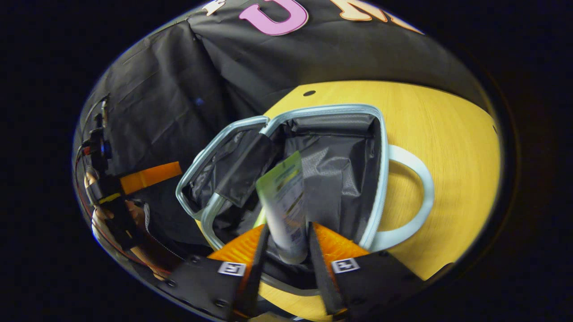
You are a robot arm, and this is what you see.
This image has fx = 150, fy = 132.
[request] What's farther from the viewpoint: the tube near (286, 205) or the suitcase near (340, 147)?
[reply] The suitcase.
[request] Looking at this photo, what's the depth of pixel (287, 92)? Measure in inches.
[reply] 24.3 inches.
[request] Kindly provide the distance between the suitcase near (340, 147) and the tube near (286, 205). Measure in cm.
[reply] 20.0 centimeters.
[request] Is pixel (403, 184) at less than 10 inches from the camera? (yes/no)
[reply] Yes.
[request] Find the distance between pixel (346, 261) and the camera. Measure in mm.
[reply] 60 millimeters.
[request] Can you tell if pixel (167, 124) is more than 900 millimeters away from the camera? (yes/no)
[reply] No.
